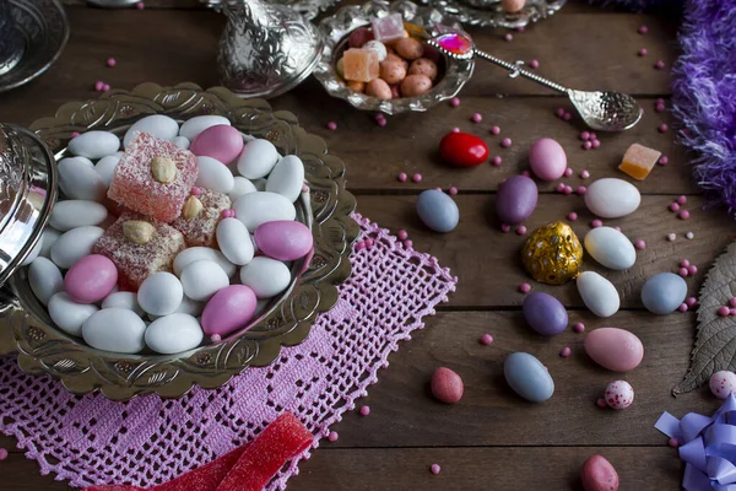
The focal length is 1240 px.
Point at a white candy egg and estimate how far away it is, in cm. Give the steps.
Position in the image: (115, 330)
Opposite edges: (82, 327), (144, 334)
Apparent span = √((144 - 82)² + (334 - 327)²) = 62 px
Real span ≈ 2.6 cm
Depth = focal length · real span / apparent span = 1240 · 2.6 / 62 = 52.0 cm
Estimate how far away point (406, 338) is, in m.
0.580
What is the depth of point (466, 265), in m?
0.608
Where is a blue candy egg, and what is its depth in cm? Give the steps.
Position in the image: (528, 377)
Opposite edges: (507, 357), (548, 398)
Apparent span = √((548 - 507)² + (398 - 357)²) = 58 px
Real span ≈ 2.6 cm
Depth = focal length · real span / apparent span = 1240 · 2.6 / 58 = 55.6 cm
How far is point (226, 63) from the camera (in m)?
0.652
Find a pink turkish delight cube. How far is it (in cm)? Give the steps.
Position in the image: (151, 182)
Opposite edges: (108, 192), (198, 165)
Apparent span = √((198 - 108)² + (192 - 165)²) = 94 px
Real span ≈ 4.1 cm
Depth = focal length · real span / apparent span = 1240 · 4.1 / 94 = 54.1 cm
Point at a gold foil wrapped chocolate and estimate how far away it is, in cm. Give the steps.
Position in the image: (552, 254)
Opposite edges: (547, 284), (559, 222)
Apparent span = √((559 - 547)² + (284 - 222)²) = 63 px
Real span ≈ 3.0 cm
Depth = focal length · real span / apparent span = 1240 · 3.0 / 63 = 59.0 cm
